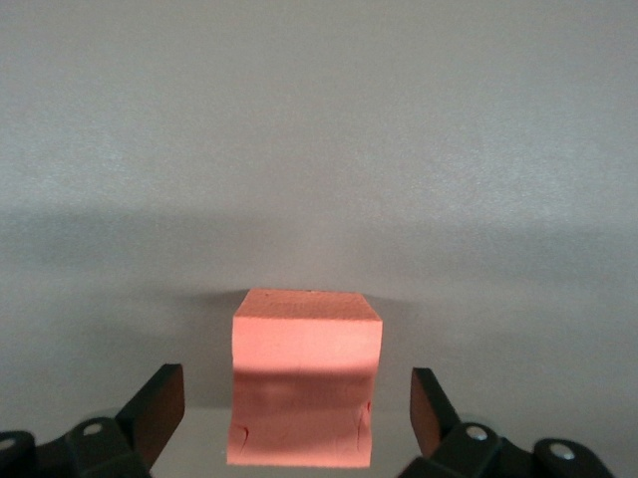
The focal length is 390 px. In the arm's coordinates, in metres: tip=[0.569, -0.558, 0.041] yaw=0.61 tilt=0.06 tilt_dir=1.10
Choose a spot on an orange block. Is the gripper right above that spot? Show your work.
Orange block: at (304, 378)
Going straight down, the gripper lands at: (297, 389)
Gap right in the picture ≈ 0.003 m
Gap up in the picture ≈ 0.010 m
Picture right, in the arm's axes = (cos(yaw), sin(yaw)) = (cos(0.61), sin(0.61)) = (0.820, 0.573)
Picture up, in the arm's axes = (-sin(yaw), cos(yaw)) = (-0.573, 0.820)
Move = gap right × picture right + gap up × picture up = 0.003 × (0.820, 0.573) + 0.010 × (-0.573, 0.820) = (-0.003, 0.010) m
Goal = tip + move = (0.569, -0.558) + (-0.003, 0.010) = (0.566, -0.548) m
Distance to move = √((-0.003)² + 0.010²) = 0.010 m
Lined up (within 0.02 m)? 0.010 < 0.02, so yes
